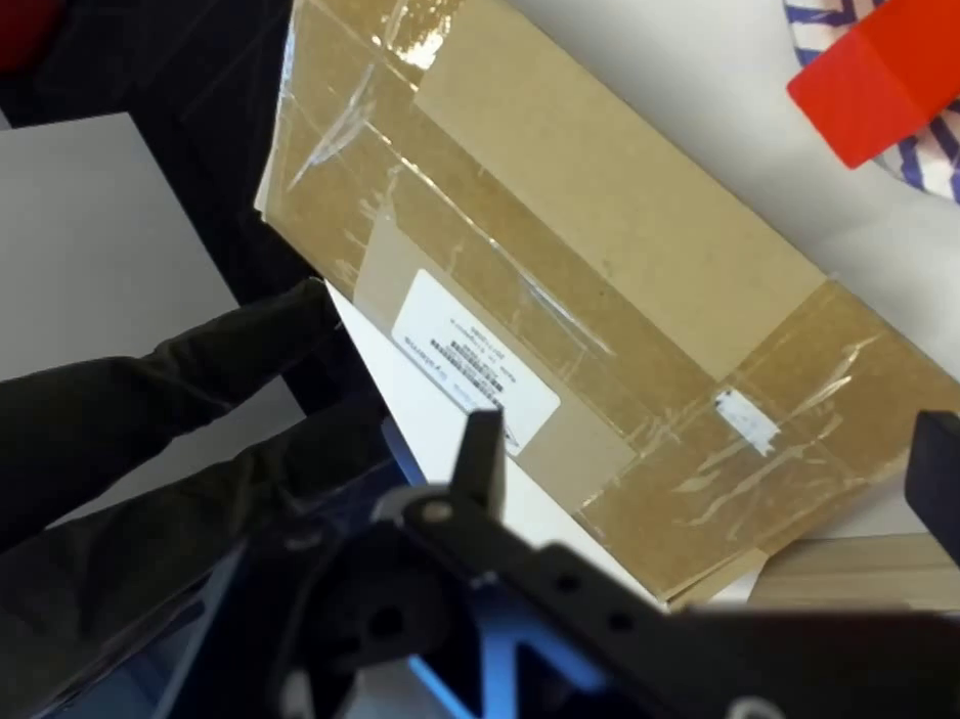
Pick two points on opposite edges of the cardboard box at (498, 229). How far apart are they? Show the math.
Real size ≈ 24.6 cm
Edges: (287, 51), (832, 510)
Size in pixels = √((832 − 287)² + (510 − 51)²) = 713 px
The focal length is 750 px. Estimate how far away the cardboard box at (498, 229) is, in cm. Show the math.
Distance = focal length × real size ÷ size in pixels = 750 × 24.6 ÷ 713 = 25.9 cm
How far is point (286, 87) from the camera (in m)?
0.281
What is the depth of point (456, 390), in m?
0.320
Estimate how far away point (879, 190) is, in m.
0.253
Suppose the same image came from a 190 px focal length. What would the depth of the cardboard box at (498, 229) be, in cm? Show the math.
Distance = focal length × real size ÷ size in pixels = 190 × 24.6 ÷ 713 = 6.6 cm
